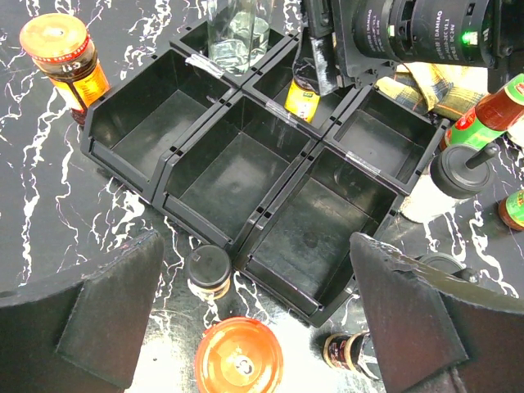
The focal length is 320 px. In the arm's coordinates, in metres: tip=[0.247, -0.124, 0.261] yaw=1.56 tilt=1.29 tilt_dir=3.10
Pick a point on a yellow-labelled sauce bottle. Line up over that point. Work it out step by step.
Yellow-labelled sauce bottle: at (59, 44)
Spot straight below the gripper: (238, 303)
Gap right in the image: about -0.204 m
Gap up in the image: about 0.241 m
Image right, in the arm's axes = (cos(yaw), sin(yaw)) = (cos(1.56), sin(1.56)) = (0.011, 1.000)
Image up, in the arm's axes = (-sin(yaw), cos(yaw)) = (-1.000, 0.011)
Move = gap right * image right + gap up * image up = -0.204 * (0.011, 1.000) + 0.241 * (-1.000, 0.011) = (-0.243, -0.201) m
New position = tip + move = (0.247, -0.124) + (-0.243, -0.201) = (0.004, -0.325) m
Length of the move = sqrt((-0.243)^2 + (-0.201)^2) = 0.315 m
Already lined up (within 0.02 m)? 0.315 >= 0.02, so no
